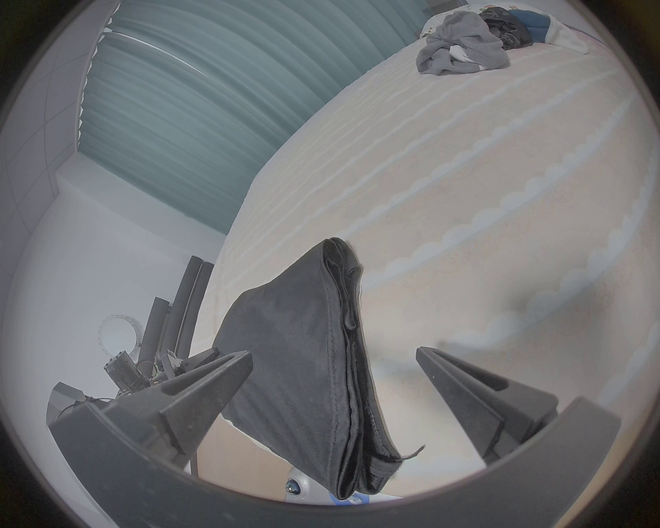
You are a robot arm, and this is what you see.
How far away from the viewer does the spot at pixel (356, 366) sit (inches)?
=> 5.2 in
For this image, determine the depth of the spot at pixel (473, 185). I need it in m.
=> 0.124 m
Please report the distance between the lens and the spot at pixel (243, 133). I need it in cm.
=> 124.4 cm
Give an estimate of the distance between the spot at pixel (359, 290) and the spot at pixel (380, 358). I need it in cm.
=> 6.4 cm
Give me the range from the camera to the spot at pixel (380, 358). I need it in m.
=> 0.126 m
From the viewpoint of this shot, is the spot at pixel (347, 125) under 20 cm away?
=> No
